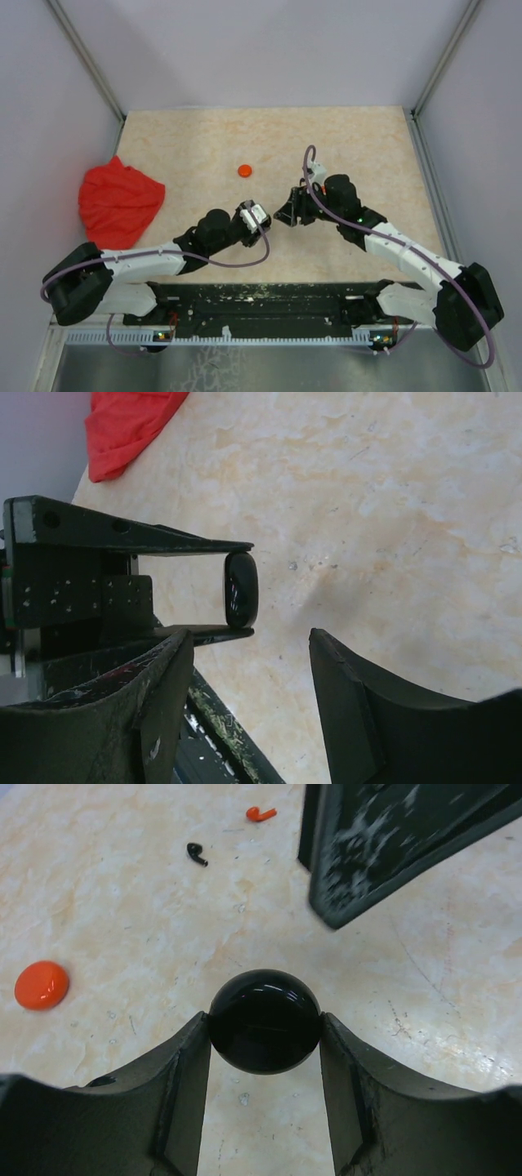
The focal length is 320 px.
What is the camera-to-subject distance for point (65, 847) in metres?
0.389

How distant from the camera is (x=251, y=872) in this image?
31.8 centimetres

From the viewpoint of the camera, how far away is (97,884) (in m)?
0.355

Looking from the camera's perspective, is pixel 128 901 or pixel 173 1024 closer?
pixel 173 1024

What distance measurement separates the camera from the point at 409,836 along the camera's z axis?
7.5 centimetres

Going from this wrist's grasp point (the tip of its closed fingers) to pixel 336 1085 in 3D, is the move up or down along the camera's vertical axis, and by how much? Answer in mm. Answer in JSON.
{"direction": "down", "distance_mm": 19}

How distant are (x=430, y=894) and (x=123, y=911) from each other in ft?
0.975

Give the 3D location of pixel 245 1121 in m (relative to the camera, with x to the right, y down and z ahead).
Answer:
(-0.015, 0.104, 0.235)

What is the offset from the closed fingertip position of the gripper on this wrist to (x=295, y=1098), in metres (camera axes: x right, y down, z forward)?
(0.021, 0.067, 0.085)

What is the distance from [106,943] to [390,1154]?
12.77 inches

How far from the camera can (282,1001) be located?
12.6 centimetres

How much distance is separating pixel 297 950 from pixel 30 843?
1.260 ft

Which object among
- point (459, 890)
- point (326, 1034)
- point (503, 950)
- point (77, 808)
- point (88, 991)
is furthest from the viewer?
point (77, 808)

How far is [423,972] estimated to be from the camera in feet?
0.817

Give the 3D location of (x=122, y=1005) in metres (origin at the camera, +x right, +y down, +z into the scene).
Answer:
(-0.130, 0.023, 0.291)

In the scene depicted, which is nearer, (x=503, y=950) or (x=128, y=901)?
(x=503, y=950)

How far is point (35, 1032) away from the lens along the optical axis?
0.298 m

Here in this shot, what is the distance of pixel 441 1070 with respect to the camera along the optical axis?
0.727 feet

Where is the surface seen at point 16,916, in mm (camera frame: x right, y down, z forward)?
(-286, -73, 361)

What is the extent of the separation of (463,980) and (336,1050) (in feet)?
0.583

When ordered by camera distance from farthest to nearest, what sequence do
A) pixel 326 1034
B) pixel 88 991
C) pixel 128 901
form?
pixel 128 901, pixel 88 991, pixel 326 1034

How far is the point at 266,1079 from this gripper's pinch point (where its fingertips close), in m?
0.109

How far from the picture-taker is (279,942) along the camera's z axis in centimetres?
28.3

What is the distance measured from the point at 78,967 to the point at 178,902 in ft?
0.389

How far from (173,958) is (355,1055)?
9.11 inches

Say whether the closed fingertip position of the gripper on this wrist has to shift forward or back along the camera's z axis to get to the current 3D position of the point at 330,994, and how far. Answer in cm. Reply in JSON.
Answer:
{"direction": "forward", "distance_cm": 10.8}

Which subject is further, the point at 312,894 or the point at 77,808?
the point at 77,808
